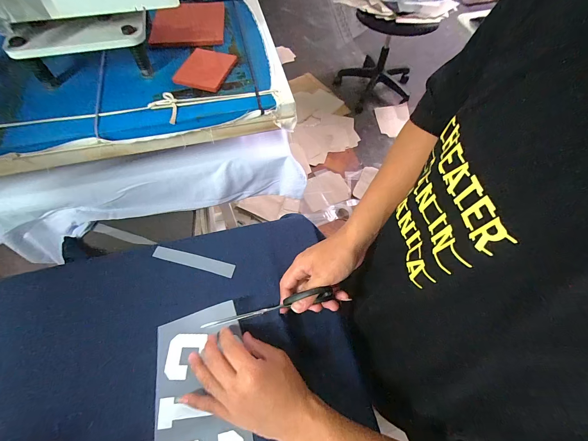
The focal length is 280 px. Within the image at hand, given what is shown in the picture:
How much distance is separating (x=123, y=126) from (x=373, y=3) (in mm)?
1591

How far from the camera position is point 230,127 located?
44.9 centimetres

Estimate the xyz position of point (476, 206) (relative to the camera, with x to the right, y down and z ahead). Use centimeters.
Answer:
(13.8, -1.1, 20.8)

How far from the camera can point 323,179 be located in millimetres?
1585

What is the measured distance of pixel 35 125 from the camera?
408mm

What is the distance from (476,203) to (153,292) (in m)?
0.42

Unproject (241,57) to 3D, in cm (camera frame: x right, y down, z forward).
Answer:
(-9.4, -29.1, 49.4)

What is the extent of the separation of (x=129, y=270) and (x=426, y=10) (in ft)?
6.11

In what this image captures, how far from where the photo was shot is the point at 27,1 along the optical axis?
0.35 meters

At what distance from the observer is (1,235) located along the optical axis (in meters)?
0.53

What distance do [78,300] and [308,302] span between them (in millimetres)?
337

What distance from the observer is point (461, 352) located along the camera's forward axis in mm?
230

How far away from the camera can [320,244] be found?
374 millimetres

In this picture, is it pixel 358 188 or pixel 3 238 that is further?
pixel 358 188

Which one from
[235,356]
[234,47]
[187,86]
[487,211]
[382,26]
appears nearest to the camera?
[487,211]

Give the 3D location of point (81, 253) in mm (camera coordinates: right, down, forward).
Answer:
(-407, 63, 529)

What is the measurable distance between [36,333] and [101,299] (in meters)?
0.08

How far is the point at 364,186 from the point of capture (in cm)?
149.9

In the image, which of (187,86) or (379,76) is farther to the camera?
(379,76)

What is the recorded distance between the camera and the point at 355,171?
5.292 ft

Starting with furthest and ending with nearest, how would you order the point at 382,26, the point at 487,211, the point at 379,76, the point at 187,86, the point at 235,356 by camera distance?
the point at 379,76 → the point at 382,26 → the point at 187,86 → the point at 235,356 → the point at 487,211

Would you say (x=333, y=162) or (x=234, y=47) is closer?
(x=234, y=47)

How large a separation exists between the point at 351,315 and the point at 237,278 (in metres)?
0.18
